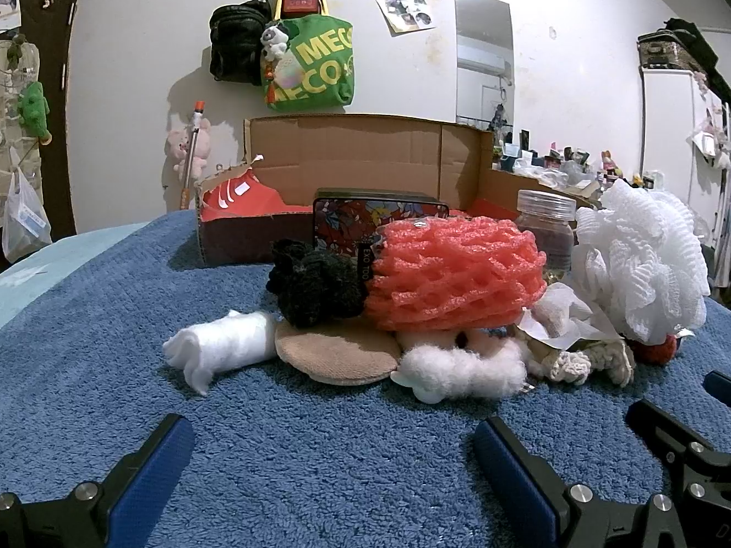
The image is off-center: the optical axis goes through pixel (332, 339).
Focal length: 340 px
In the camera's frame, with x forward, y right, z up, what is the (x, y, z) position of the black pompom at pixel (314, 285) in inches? (5.0, -0.2, 0.5)
